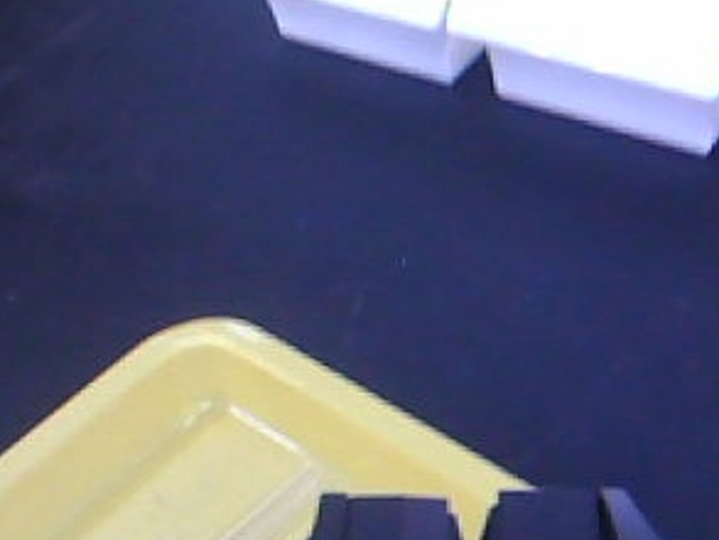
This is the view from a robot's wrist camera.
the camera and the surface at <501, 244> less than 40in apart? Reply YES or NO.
YES

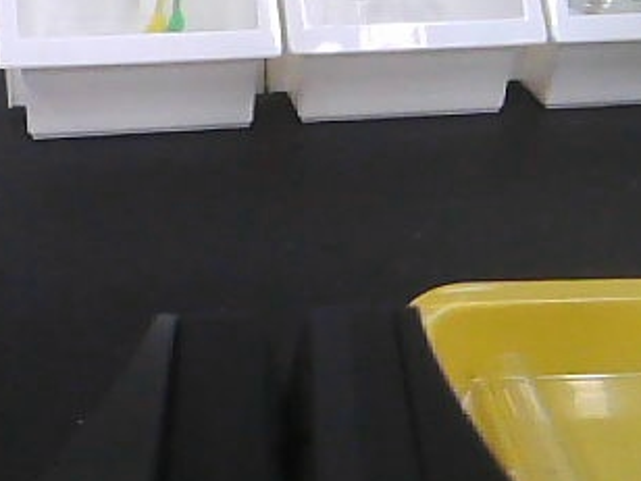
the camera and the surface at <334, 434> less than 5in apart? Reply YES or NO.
YES

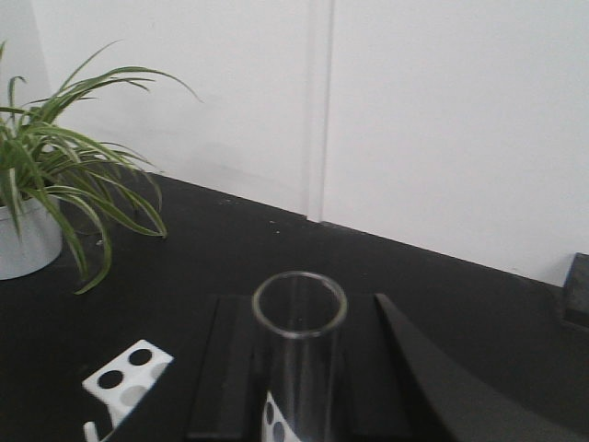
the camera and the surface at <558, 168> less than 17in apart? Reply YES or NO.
NO

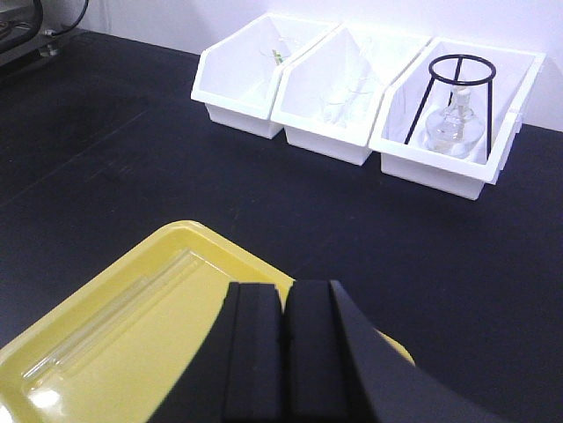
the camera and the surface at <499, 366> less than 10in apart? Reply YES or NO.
NO

